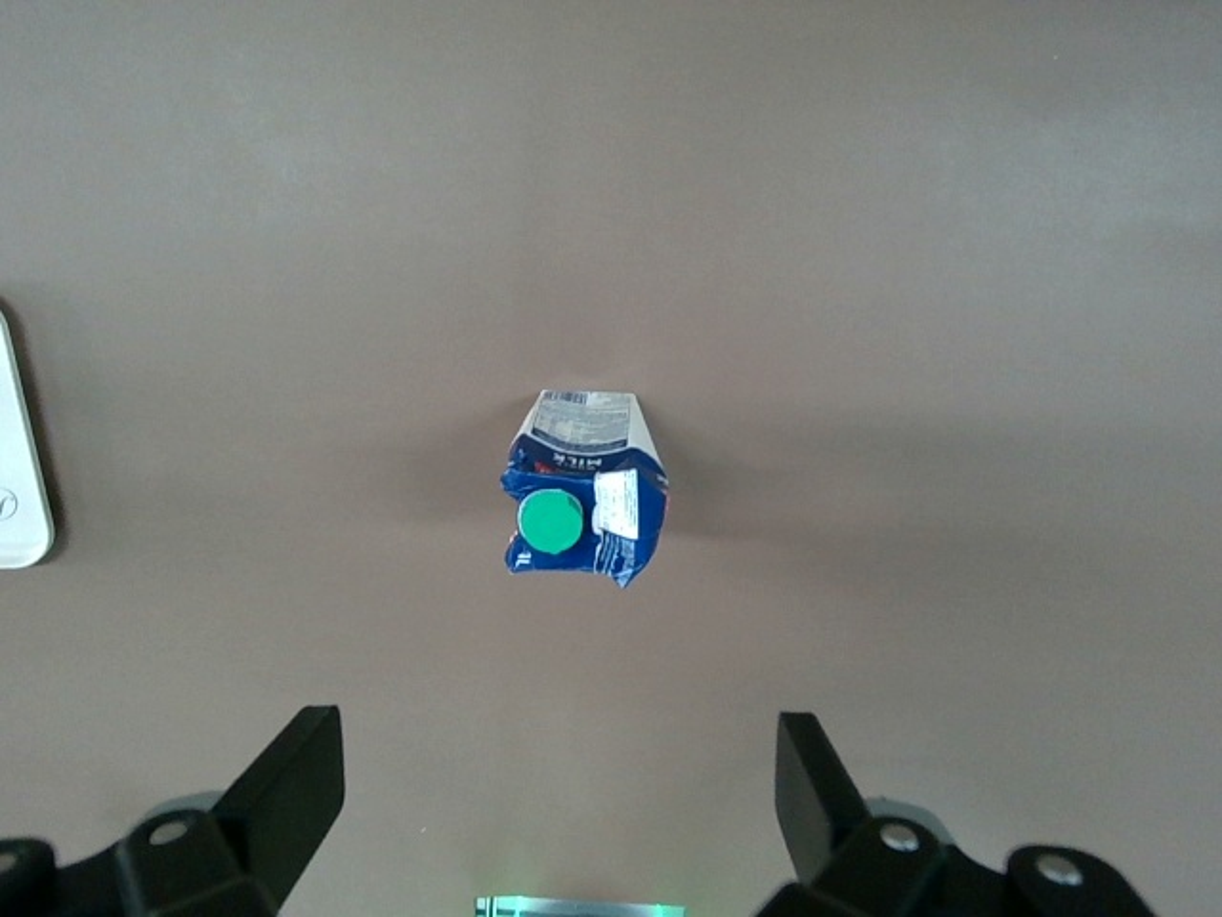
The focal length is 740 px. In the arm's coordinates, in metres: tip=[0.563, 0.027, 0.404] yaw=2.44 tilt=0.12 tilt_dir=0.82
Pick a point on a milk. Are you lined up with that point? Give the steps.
Milk: pixel (581, 507)
Spot straight below the gripper: (592, 479)
Error right in the picture: about -0.006 m
Error up in the picture: about -0.016 m
Picture right, in the arm's axes = (cos(yaw), sin(yaw)) = (cos(2.44), sin(2.44)) = (-0.764, 0.645)
Picture up, in the arm's axes = (-sin(yaw), cos(yaw)) = (-0.645, -0.764)
Move = error right * picture right + error up * picture up = -0.006 * (-0.764, 0.645) + (-0.016) * (-0.645, -0.764) = (0.015, 0.008) m
Goal = tip + move = (0.563, 0.027) + (0.015, 0.008) = (0.578, 0.035) m
Distance to move = sqrt(0.015^2 + 0.008^2) = 0.017 m
Lined up (within 0.02 m)? 0.017 < 0.02, so yes
